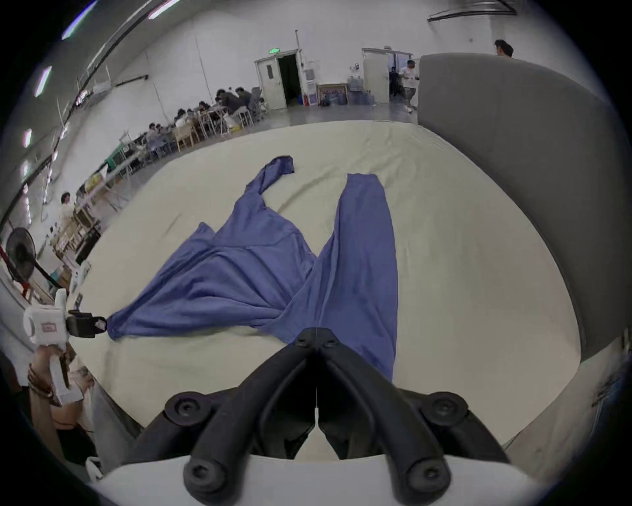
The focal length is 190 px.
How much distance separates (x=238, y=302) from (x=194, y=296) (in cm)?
9.9

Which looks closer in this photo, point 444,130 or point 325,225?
point 325,225

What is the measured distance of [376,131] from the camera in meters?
0.794

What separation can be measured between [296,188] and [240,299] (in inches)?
13.03

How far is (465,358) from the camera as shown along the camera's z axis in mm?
186

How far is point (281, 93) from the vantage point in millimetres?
4995

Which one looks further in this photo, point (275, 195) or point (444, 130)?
point (444, 130)

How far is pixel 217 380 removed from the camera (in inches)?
8.21

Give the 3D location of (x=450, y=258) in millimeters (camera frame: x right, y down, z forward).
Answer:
(253, 10, 295)

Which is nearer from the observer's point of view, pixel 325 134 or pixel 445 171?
pixel 445 171

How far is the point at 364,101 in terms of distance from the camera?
14.683ft

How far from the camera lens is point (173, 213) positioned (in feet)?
1.709

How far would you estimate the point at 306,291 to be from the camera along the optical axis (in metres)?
0.287

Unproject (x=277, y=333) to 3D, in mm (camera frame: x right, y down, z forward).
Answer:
(-55, 114, 250)

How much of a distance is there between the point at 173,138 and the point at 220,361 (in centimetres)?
665.6

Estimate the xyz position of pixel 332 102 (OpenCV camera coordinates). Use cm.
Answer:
(54.3, -478.9, 468.8)

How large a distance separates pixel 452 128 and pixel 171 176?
154.0 centimetres

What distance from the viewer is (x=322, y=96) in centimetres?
461.6

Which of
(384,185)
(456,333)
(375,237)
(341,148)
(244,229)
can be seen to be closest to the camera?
(456,333)

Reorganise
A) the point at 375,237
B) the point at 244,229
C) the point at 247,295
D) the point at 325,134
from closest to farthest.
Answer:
the point at 247,295
the point at 375,237
the point at 244,229
the point at 325,134

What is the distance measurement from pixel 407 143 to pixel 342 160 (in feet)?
1.173

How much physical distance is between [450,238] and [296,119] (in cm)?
476.1

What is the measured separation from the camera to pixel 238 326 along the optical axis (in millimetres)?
263
